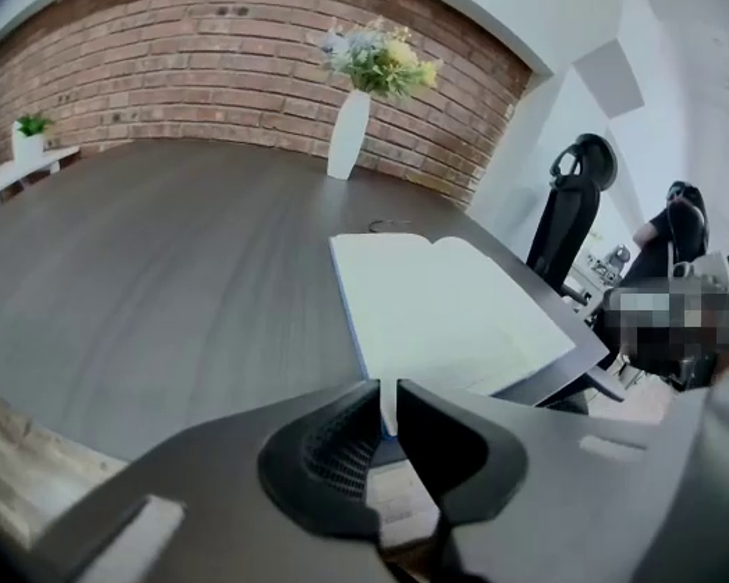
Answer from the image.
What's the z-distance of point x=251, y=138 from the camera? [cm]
~56.9cm
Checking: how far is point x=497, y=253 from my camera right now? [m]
~0.403m
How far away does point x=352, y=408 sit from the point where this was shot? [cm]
~7.9cm
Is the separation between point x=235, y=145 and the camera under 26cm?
No
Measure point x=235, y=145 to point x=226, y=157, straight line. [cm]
~20.8cm
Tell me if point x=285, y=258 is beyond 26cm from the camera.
No
